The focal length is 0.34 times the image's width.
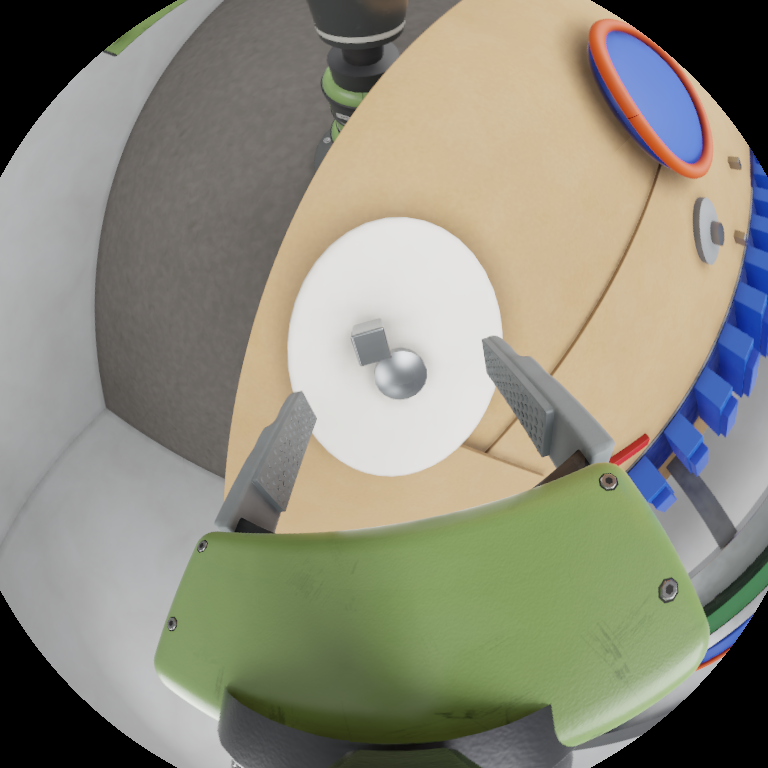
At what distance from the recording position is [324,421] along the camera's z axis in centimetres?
24.2

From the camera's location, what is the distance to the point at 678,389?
295 millimetres

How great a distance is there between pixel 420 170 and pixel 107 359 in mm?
2115

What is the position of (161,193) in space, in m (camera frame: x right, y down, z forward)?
(-1.040, -0.890, 0.672)

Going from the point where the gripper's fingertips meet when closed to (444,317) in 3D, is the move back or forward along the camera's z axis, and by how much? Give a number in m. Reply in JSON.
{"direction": "forward", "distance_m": 0.061}

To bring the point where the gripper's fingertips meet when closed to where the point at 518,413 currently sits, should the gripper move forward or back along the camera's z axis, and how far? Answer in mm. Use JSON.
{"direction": "back", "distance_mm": 47}

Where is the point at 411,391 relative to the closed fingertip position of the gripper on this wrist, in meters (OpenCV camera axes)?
(0.018, 0.007, 0.072)

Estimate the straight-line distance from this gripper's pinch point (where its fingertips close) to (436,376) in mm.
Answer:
93

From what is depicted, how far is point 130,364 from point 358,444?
5.878ft

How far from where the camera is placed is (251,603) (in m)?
0.03

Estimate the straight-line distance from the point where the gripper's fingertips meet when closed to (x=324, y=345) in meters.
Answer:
0.09

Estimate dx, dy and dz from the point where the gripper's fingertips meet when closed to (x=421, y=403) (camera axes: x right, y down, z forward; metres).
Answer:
(0.029, 0.019, 0.094)

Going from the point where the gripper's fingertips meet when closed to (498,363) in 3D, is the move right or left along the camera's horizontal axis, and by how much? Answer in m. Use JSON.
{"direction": "right", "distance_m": 0.047}

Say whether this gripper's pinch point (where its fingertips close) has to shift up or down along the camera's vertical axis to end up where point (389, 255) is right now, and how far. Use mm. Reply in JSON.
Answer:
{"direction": "up", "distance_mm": 96}

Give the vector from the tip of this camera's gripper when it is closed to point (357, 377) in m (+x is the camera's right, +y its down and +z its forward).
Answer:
(-0.028, -0.004, 0.079)

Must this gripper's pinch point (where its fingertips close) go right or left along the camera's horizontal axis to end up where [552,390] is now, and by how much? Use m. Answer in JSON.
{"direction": "right", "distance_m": 0.053}

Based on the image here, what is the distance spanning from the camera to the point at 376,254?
182 mm

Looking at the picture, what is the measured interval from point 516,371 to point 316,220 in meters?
0.21

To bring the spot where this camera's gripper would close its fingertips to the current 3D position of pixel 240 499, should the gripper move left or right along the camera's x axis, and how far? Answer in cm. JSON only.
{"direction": "left", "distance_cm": 5.8}

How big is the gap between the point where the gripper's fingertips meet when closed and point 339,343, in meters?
0.08
